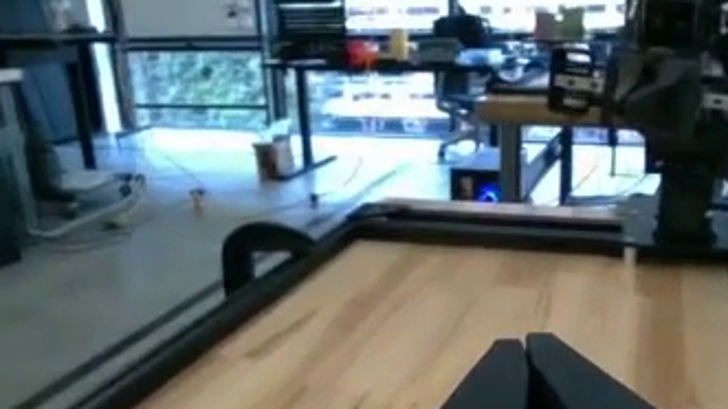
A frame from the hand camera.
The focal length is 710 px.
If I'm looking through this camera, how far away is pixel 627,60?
0.54m
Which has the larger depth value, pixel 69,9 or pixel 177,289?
pixel 69,9
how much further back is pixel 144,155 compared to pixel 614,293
4.43m
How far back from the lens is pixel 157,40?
4.87m
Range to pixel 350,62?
4.07m
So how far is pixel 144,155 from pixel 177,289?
2.26m
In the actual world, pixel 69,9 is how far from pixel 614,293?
4.51m
